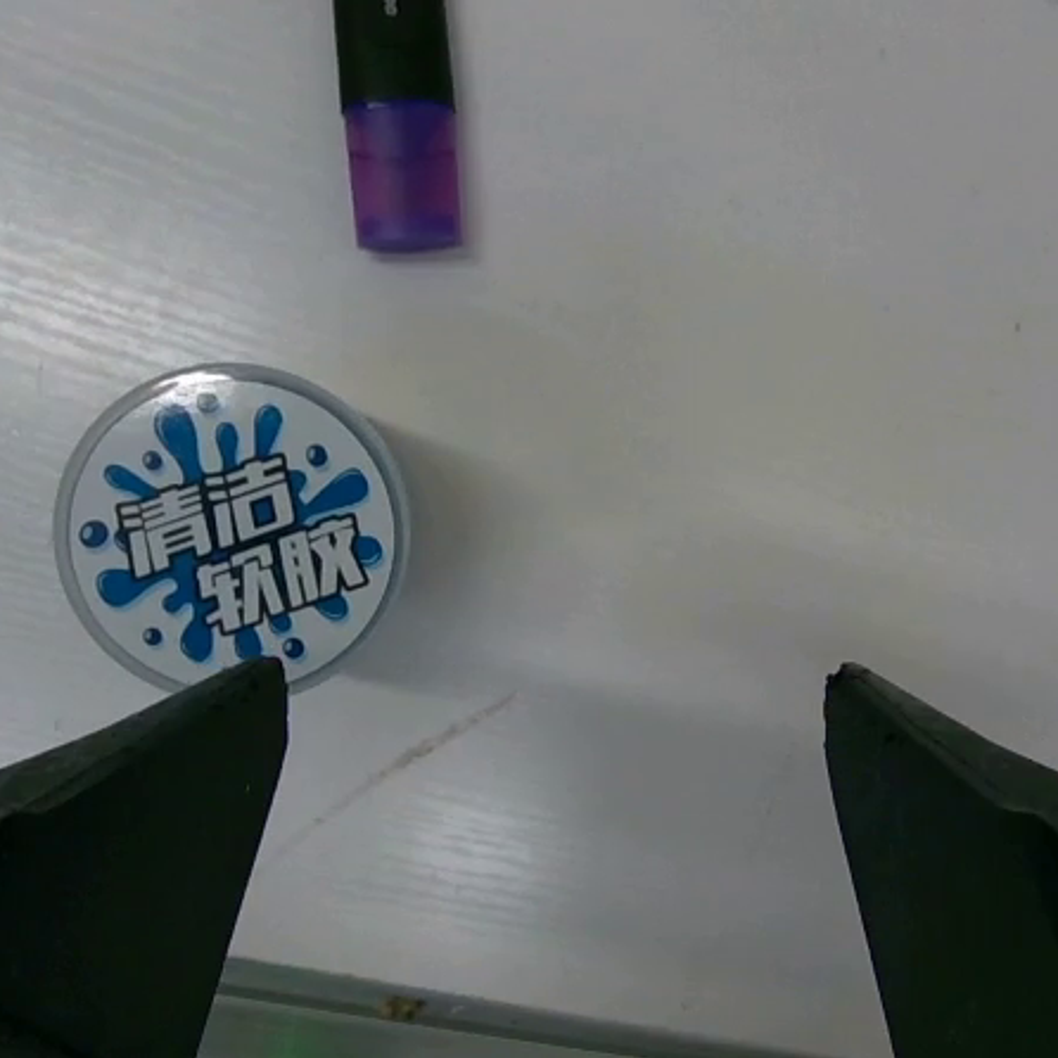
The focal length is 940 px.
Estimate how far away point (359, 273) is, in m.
0.237
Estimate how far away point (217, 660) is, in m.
0.173
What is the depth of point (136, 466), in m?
0.168
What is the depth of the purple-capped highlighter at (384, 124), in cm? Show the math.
True span ≈ 2.6 cm
Endpoints: (346, 128), (455, 119)
Apparent span = √((455 − 346)² + (128 − 119)²) = 109 px
Distance = focal length × true span / apparent span = 940 × 2.6 / 109 = 22.4 cm
